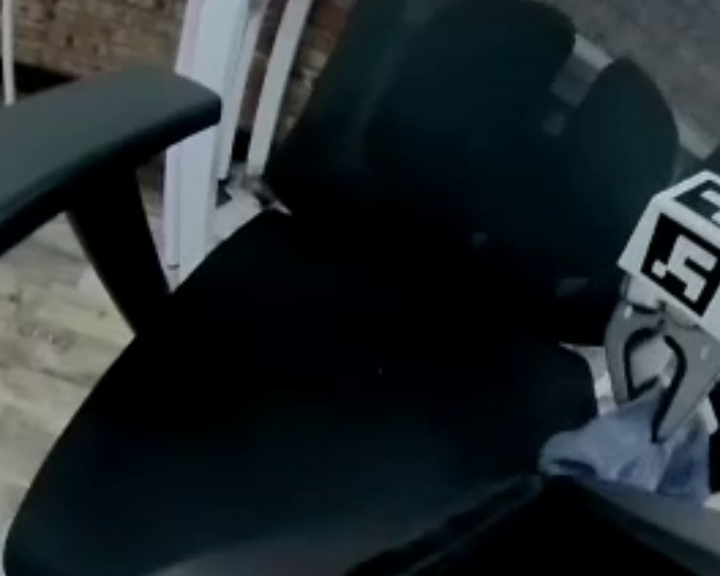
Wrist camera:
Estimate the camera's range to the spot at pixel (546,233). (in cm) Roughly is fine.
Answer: 40 centimetres
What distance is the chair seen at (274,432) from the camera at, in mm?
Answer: 334 millimetres
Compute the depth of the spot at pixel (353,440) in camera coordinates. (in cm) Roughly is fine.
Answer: 34 centimetres
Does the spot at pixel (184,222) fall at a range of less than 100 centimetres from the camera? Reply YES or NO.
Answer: YES
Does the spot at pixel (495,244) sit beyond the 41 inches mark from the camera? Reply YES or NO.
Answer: NO
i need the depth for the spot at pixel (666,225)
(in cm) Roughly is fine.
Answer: 18 centimetres
